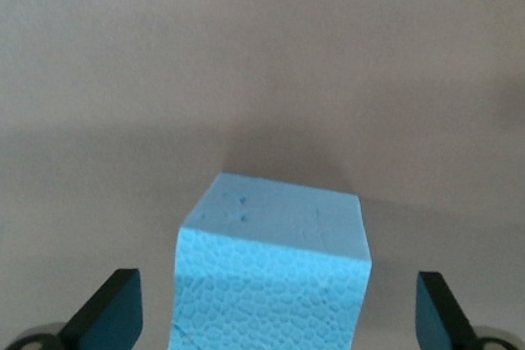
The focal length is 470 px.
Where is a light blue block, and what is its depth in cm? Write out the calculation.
Pixel: (273, 260)
Endpoints: (176, 283), (360, 306)
Size in the image = √((360 - 176)² + (306 - 283)²) = 185 px
Actual size ≈ 5.4 cm
Depth = focal length × actual size / size in the image = 470 × 5.4 / 185 = 13.7 cm
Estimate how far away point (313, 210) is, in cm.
16.9
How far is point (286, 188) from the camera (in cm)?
18.8
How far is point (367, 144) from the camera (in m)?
0.19
